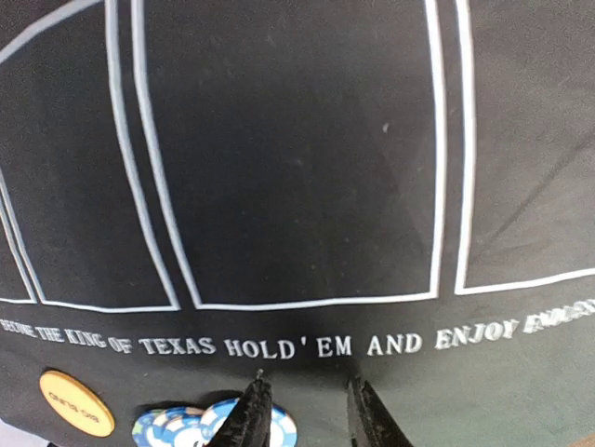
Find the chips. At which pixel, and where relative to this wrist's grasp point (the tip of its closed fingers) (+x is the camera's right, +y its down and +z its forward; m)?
(187, 429), offset (-0.051, 0.030, 0.013)

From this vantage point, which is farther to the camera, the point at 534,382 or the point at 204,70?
the point at 534,382

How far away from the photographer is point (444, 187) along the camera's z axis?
2.75 inches

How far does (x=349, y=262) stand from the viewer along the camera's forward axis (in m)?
0.079

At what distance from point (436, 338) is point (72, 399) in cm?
17.5

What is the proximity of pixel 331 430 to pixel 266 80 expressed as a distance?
0.124 meters

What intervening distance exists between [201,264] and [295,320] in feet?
0.102

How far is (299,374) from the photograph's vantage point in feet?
0.317

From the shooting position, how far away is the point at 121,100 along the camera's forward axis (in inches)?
2.59

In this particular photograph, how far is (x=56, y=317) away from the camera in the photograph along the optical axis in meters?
0.098

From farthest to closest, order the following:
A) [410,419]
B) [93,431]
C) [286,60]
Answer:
1. [93,431]
2. [410,419]
3. [286,60]

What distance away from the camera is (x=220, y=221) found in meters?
0.077

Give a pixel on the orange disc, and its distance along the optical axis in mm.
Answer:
(77, 403), 117 mm

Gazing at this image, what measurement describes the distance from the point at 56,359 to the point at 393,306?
0.155m

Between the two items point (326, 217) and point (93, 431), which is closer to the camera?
point (326, 217)

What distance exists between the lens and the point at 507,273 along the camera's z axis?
0.077 meters

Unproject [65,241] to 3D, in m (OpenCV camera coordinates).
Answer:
(-0.081, 0.003, 0.084)

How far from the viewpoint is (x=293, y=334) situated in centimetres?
9.0

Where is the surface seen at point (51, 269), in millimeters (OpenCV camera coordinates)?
(-95, 14, 89)
